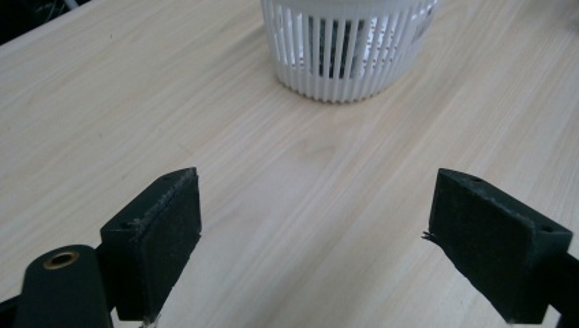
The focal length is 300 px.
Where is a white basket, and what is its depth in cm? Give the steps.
Pixel: (339, 67)
Endpoints: (271, 51), (417, 51)
Span in pixels = 417 - 271 = 146 px
True span ≈ 11.6 cm
Distance = focal length * true span / span in pixels = 300 * 11.6 / 146 = 23.8 cm
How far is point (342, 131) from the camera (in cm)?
24.2
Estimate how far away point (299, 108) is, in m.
0.257
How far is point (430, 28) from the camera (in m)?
0.305
